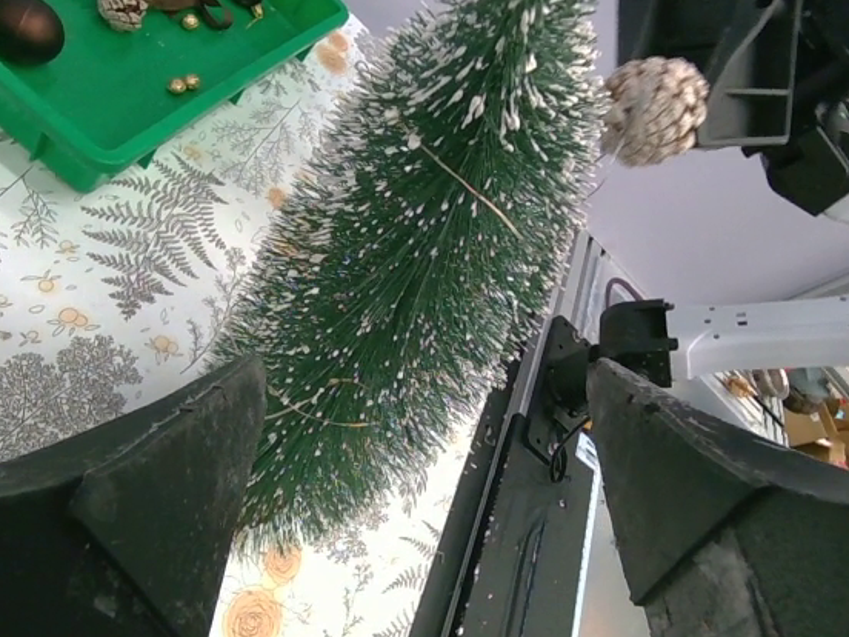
the brown faceted ball at column 25, row 31 horizontal offset from tool tip (centimetres)	left by 28.2
the tree at column 408, row 270 horizontal offset from tool tip (centimetres)	left by 0.4
the green tray at column 91, row 113 horizontal offset from tool tip (centimetres)	left by 26.1
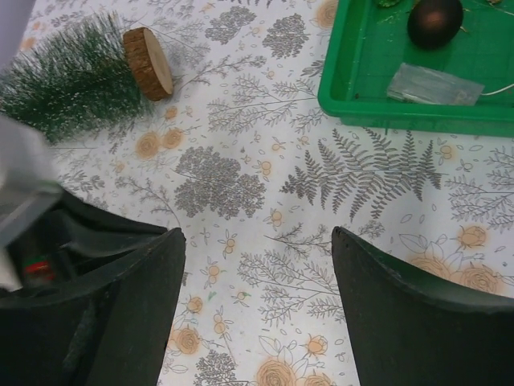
the dark ball at column 434, row 23 horizontal offset from tool tip (centimetres)	right by 16.6
the green tray at column 370, row 44 horizontal offset from tool tip (centimetres)	right by 12.6
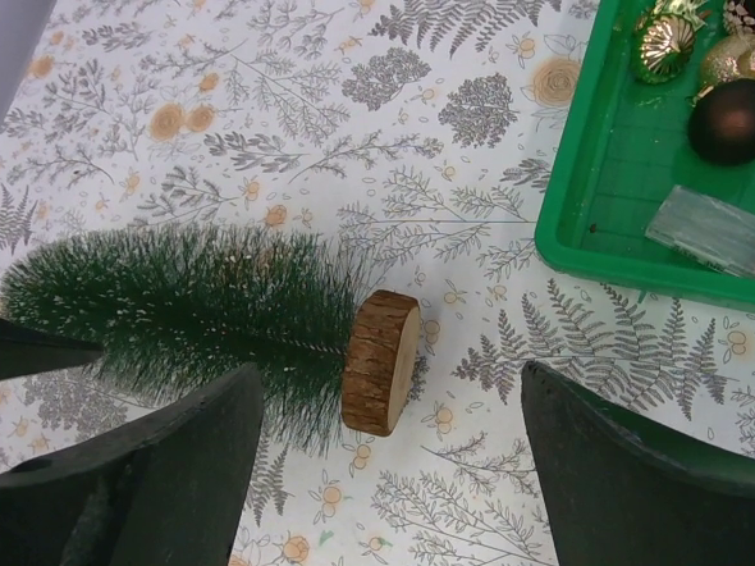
the dark ball at column 739, row 121 horizontal offset from tool tip (centimetres)	right by 19.4
the green tray at column 625, row 153 horizontal offset from tool tip (centimetres)	right by 15.6
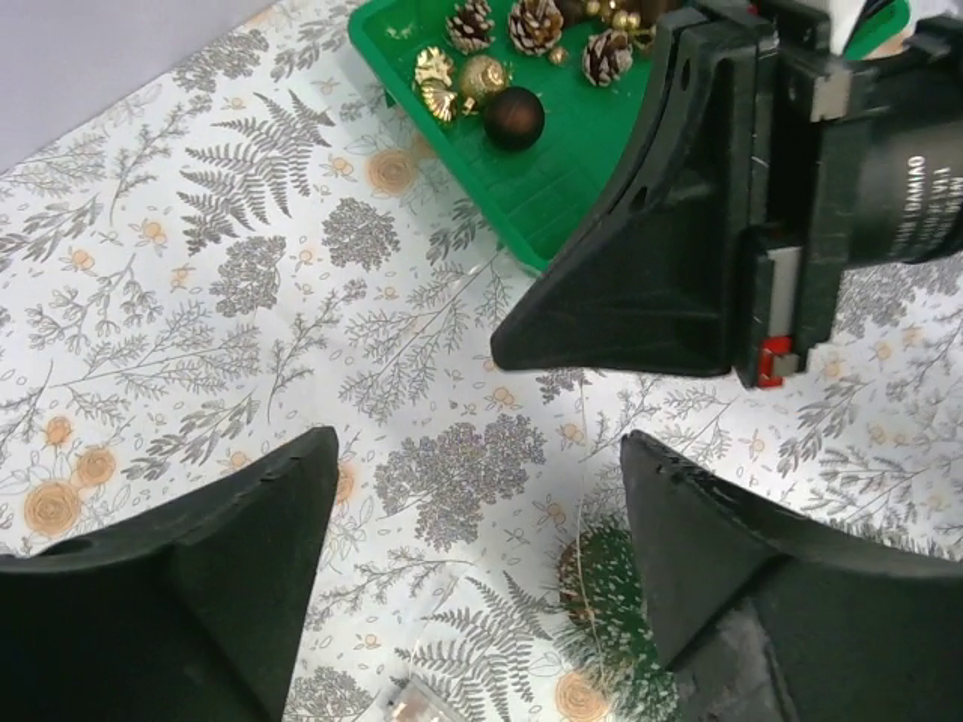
the green tray at column 533, row 194 horizontal offset from tool tip (centimetres)	right by 4.0
the dark ball at column 513, row 113 horizontal offset from tool tip (centimetres)	right by 2.2
